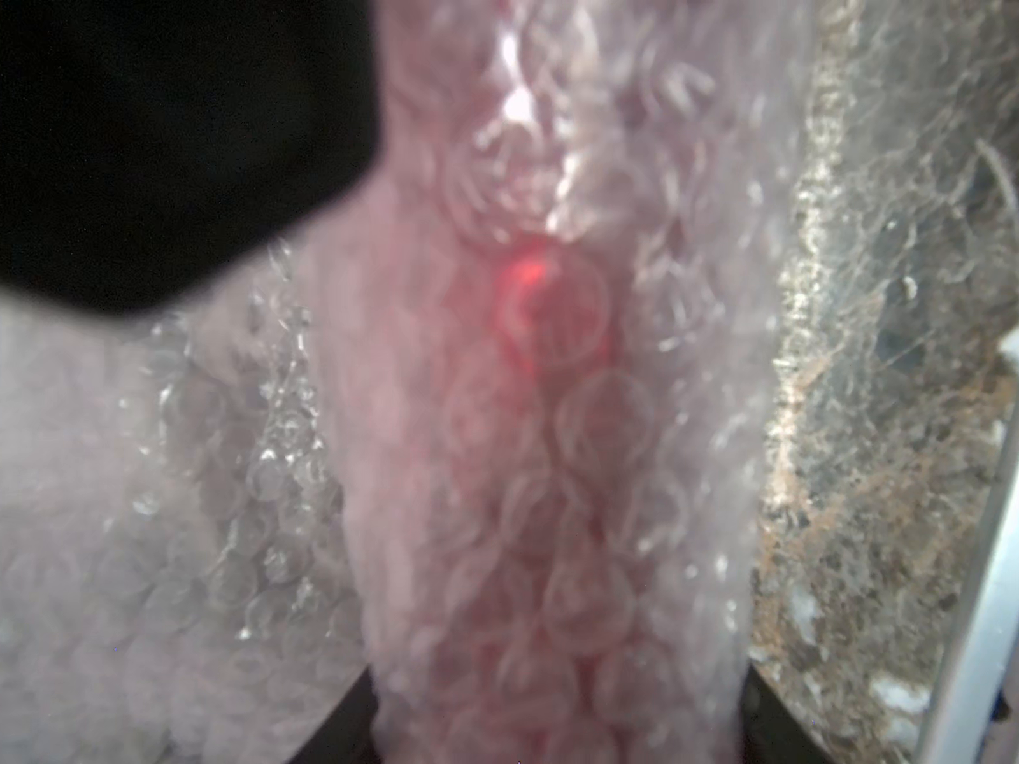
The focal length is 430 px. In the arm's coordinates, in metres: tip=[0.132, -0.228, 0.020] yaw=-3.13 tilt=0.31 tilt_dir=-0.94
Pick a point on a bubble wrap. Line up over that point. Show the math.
Bubble wrap: pixel (162, 606)
Going straight down, the gripper lands at: (569, 579)
Error right in the picture ≈ -0.130 m
Error up in the picture ≈ -0.024 m
Picture right, in the arm's axes = (cos(yaw), sin(yaw)) = (cos(-3.13), sin(-3.13)) = (-1.000, -0.012)
Picture up, in the arm's axes = (-sin(yaw), cos(yaw)) = (0.012, -1.000)
Move = error right * picture right + error up * picture up = -0.130 * (-1.000, -0.012) + (-0.024) * (0.012, -1.000) = (0.130, 0.026) m
Target = tip + move = (0.132, -0.228) + (0.130, 0.026) = (0.262, -0.202) m
Distance to move = sqrt(0.130^2 + 0.026^2) = 0.133 m
Lined up already (within 0.02 m)? 0.133 >= 0.02, so no
